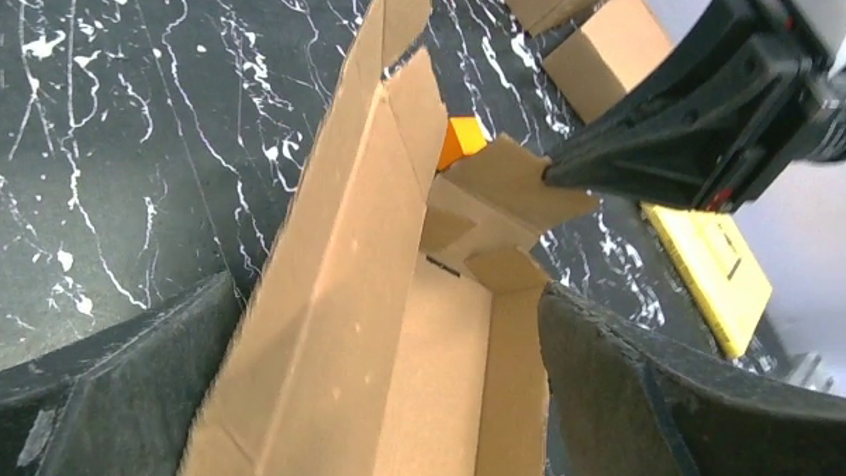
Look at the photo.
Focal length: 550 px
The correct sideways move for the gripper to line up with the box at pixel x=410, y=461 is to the right.
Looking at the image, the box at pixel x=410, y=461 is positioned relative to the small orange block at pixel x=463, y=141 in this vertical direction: down.
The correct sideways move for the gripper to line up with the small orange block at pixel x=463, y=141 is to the right.
